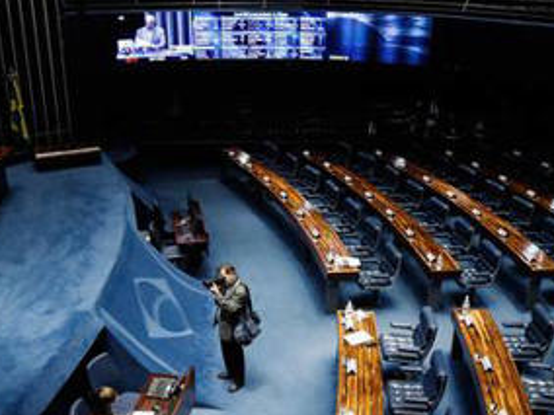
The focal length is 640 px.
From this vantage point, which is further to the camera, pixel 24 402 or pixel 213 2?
pixel 213 2

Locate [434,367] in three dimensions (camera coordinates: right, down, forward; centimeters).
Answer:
(167, 170, 669)

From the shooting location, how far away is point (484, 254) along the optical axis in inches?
379

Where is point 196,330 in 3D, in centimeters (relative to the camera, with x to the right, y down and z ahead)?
(-107, 164, 845)

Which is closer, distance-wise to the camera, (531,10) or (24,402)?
(24,402)

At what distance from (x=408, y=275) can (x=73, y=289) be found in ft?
18.0

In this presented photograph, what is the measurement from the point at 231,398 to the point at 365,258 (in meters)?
3.73

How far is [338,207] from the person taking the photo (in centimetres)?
1225

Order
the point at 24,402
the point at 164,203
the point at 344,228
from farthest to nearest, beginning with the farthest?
the point at 164,203, the point at 344,228, the point at 24,402

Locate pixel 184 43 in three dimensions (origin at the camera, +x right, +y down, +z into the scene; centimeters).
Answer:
(-207, -364, 1474)

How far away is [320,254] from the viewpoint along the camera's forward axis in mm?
9434

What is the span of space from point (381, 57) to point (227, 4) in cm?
375

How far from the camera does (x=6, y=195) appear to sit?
1047cm

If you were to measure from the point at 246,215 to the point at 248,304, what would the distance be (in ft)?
19.6

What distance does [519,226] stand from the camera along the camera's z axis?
1133 cm

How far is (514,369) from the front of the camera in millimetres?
6667

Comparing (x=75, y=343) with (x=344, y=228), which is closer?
(x=75, y=343)

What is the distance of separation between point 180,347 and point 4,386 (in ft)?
7.98

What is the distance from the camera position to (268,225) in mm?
12581

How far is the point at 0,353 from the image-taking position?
6364 millimetres

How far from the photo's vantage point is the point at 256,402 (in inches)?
287

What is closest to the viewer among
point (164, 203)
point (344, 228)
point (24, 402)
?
point (24, 402)

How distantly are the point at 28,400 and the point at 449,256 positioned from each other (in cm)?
597
